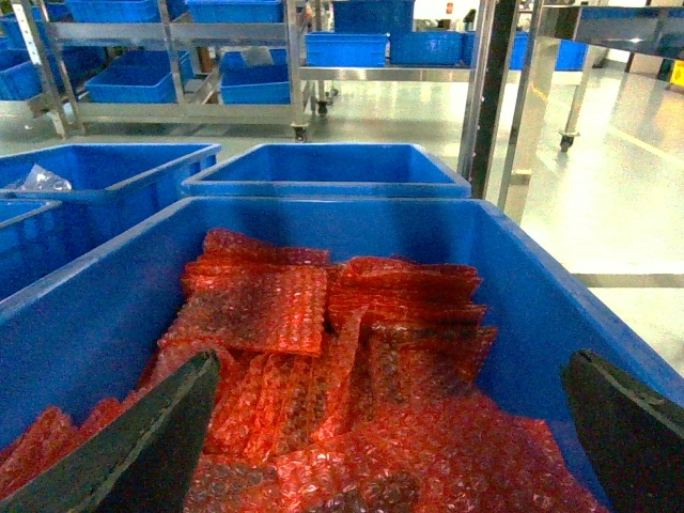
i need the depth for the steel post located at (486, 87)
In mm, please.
693

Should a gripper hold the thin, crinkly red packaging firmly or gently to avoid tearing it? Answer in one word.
Gently

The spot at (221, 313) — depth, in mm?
380

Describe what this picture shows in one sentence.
A gripper's dark fingers reach over a blue bin holding red bubble-wrap-like packaging, with more blue bins and metal racks behind it.

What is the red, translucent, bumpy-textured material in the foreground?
Red bubble wrap packaging

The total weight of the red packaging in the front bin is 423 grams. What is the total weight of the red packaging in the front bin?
The red packaging in the front bin weighs 423 grams in total.

